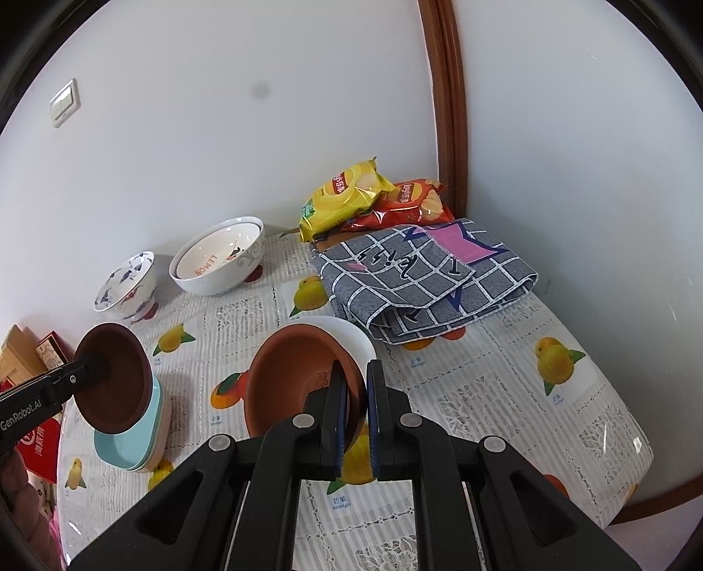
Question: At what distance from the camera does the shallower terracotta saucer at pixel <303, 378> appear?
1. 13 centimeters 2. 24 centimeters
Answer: 1. 13 centimeters

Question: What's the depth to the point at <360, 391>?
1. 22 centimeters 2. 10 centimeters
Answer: 2. 10 centimeters

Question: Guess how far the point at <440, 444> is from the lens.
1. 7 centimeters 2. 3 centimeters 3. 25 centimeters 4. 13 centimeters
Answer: 1. 7 centimeters

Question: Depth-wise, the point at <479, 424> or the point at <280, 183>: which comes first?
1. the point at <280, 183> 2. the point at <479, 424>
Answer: 2. the point at <479, 424>

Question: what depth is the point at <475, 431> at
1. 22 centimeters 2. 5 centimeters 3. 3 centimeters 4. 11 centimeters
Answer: 1. 22 centimeters

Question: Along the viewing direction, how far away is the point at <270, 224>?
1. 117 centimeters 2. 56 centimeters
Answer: 2. 56 centimeters

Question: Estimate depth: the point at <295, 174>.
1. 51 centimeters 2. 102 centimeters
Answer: 1. 51 centimeters

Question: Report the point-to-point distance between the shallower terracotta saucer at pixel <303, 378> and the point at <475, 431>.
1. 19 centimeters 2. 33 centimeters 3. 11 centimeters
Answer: 1. 19 centimeters

